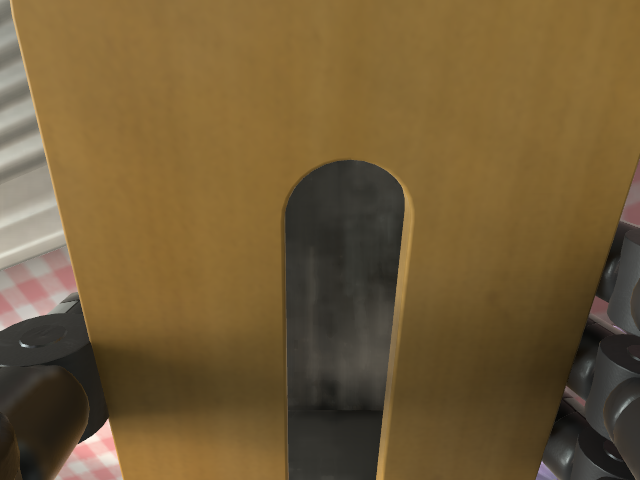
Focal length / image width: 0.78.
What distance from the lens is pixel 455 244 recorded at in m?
0.117

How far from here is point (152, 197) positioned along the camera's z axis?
108 mm

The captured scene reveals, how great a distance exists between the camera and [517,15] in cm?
9.5

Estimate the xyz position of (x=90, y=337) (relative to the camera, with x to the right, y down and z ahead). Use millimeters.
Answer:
(-57, 24, 124)

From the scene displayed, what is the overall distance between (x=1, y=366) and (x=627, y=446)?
142 mm

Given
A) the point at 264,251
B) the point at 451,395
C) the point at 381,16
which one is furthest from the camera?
the point at 451,395

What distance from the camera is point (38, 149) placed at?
25.9cm

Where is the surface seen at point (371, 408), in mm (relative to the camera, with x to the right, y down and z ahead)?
(28, 91, 273)

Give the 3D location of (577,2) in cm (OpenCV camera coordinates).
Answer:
(4.8, -4.4, 9.4)

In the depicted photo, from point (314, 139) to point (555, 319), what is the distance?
0.255 ft

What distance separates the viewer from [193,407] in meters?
0.137

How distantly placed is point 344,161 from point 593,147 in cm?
11.3

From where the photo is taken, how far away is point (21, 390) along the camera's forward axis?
107 mm

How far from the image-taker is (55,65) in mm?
95

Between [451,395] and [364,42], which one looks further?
[451,395]

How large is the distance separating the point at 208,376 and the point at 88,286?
0.038m

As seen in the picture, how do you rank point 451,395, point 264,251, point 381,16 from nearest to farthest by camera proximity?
point 381,16 < point 264,251 < point 451,395

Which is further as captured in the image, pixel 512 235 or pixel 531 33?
pixel 512 235

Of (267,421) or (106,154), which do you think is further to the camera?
(267,421)

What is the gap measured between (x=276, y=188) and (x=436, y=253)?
1.59 inches

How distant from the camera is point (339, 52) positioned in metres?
0.096

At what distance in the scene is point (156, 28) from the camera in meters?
0.093

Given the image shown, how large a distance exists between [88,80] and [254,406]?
9.0cm
